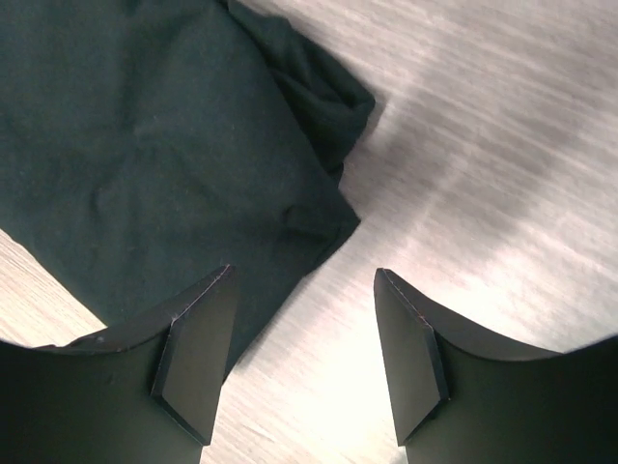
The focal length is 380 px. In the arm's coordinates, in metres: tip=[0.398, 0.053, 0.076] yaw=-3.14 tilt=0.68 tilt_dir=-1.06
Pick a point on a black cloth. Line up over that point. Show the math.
Black cloth: pixel (179, 134)
Spot straight below the gripper: (324, 256)
Error right in the image: about -0.071 m
Error up in the image: about 0.052 m
Image right, in the arm's axes = (cos(yaw), sin(yaw)) = (cos(-3.14), sin(-3.14)) = (-1.000, -0.002)
Image up, in the arm's axes = (-sin(yaw), cos(yaw)) = (0.002, -1.000)
Move = error right * image right + error up * image up = -0.071 * (-1.000, -0.002) + 0.052 * (0.002, -1.000) = (0.071, -0.052) m
Target = tip + move = (0.398, 0.053) + (0.071, -0.052) = (0.469, 0.001) m
Distance to move = sqrt(0.071^2 + (-0.052)^2) = 0.088 m
Lined up before the move (within 0.02 m)? 0.088 >= 0.02, so no
